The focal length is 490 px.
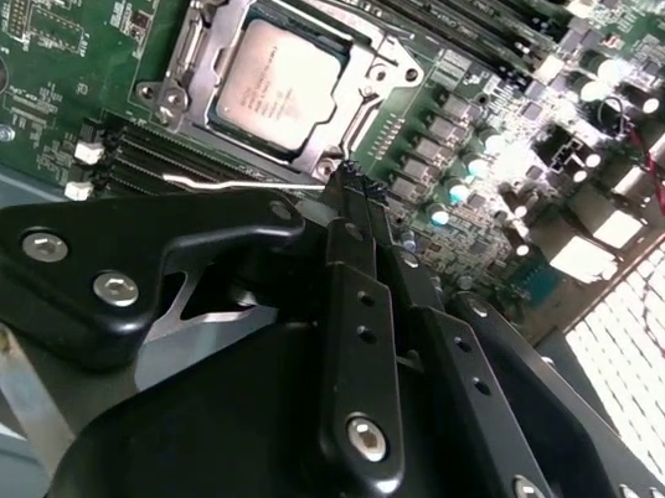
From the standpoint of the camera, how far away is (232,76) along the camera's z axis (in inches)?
7.48

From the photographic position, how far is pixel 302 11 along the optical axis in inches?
7.12

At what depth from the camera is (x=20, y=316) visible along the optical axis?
68 millimetres

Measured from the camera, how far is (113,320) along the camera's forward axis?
67 mm

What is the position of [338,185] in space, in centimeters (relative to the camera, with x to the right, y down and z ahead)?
(0.2, -2.0, 15.0)

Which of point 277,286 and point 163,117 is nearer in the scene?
point 277,286

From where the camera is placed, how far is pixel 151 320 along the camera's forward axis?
0.237 ft

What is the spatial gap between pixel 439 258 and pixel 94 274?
0.652ft

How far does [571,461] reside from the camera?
3.44 inches

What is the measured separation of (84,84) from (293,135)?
0.09 meters

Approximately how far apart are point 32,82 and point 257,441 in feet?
0.66

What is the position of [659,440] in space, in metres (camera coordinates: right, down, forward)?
(0.111, 0.065, 0.172)

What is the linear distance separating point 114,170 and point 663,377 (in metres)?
0.23

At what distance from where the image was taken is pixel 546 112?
0.682ft

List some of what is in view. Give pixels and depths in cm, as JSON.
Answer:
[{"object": "cpu", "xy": [279, 76], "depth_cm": 19.0}, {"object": "green motherboard", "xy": [66, 50], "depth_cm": 19.0}]

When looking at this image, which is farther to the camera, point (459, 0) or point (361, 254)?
point (459, 0)

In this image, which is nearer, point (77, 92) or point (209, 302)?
point (209, 302)

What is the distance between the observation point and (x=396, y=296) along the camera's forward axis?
0.11 meters
